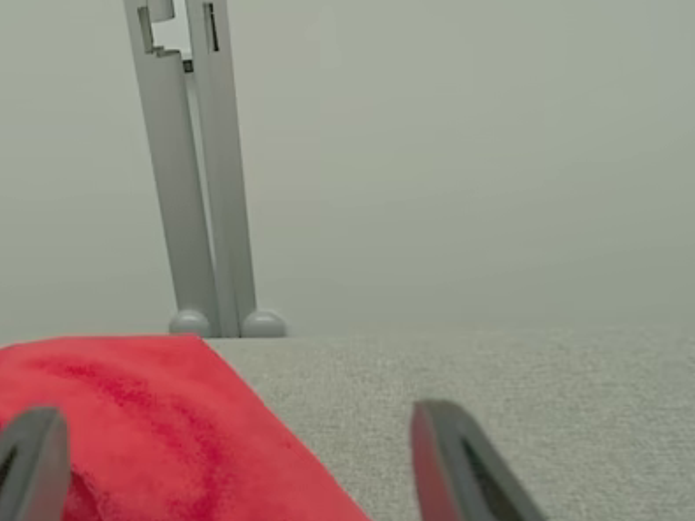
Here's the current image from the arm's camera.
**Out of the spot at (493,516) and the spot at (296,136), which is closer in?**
spot at (493,516)

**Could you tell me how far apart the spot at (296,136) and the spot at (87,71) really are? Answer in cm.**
17.9

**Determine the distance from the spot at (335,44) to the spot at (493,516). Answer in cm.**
62.2

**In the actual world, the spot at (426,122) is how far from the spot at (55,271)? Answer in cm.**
35.2

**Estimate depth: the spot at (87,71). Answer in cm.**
70.3

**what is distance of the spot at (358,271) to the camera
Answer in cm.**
75.5

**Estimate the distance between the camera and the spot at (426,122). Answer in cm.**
70.3

